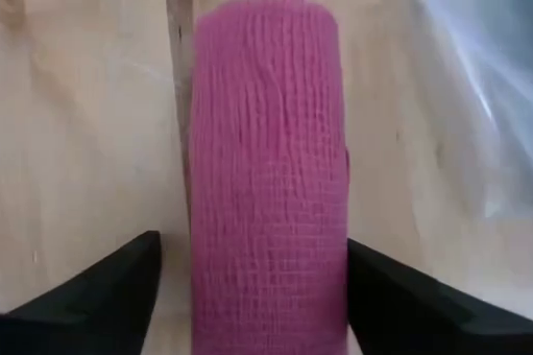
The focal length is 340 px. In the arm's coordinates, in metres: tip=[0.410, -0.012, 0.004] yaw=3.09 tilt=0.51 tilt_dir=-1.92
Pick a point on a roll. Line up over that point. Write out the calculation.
Roll: pixel (267, 179)
Spot straight below the gripper: (250, 246)
Error right in the picture ~ -0.006 m, ignoring height (the point only appears right of the landing spot because of the viewpoint)
Error up in the picture ~ 0.017 m
Picture right, in the arm's axes = (cos(yaw), sin(yaw)) = (cos(3.09), sin(3.09)) = (-0.999, 0.052)
Picture up, in the arm's axes = (-sin(yaw), cos(yaw)) = (-0.052, -0.999)
Move = error right * picture right + error up * picture up = -0.006 * (-0.999, 0.052) + 0.017 * (-0.052, -0.999) = (0.005, -0.017) m
Goal = tip + move = (0.410, -0.012) + (0.005, -0.017) = (0.415, -0.029) m
Distance to move = sqrt(0.005**2 + (-0.017)**2) = 0.018 m
Lined up already (within 0.02 m)? 0.018 < 0.02, so yes
